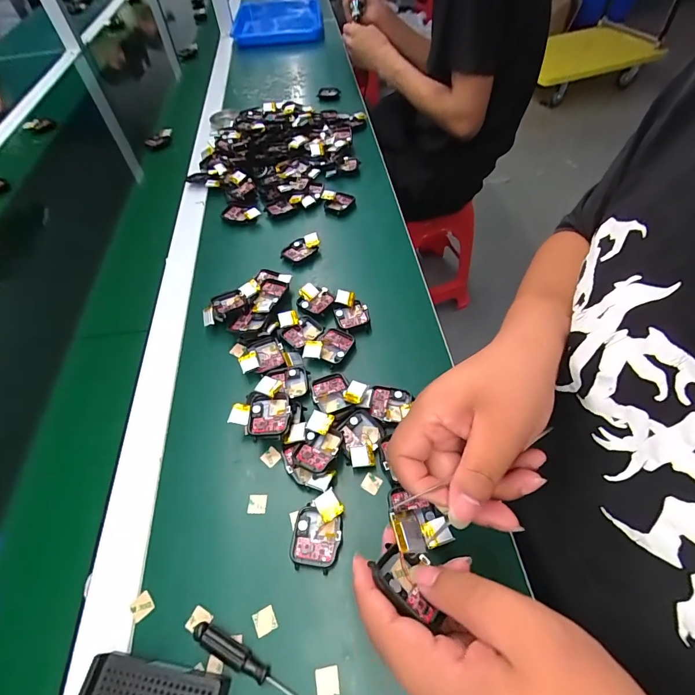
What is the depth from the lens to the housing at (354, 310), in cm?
44.7
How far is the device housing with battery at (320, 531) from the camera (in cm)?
31.3
